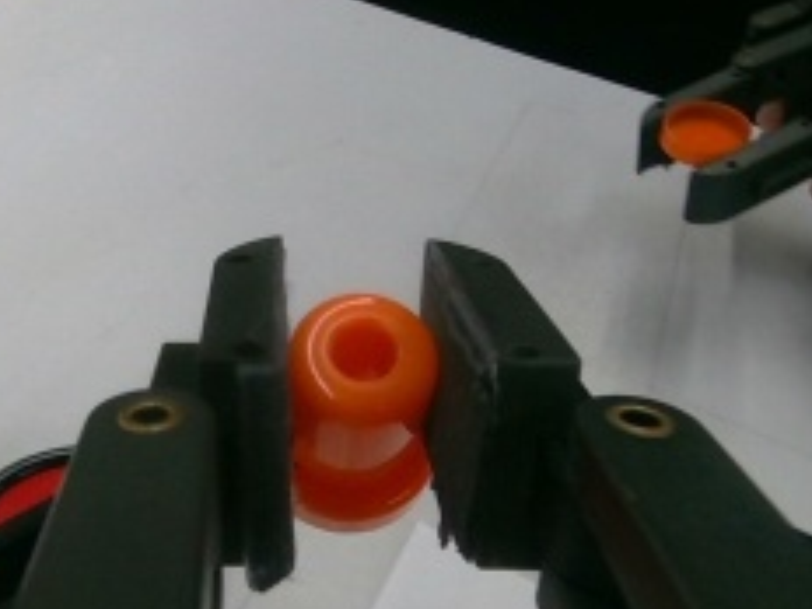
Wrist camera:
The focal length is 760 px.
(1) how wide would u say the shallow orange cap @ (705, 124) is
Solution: 28 millimeters
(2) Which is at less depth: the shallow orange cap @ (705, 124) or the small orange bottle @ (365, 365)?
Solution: the small orange bottle
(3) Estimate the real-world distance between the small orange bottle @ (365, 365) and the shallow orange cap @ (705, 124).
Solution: 213 millimeters
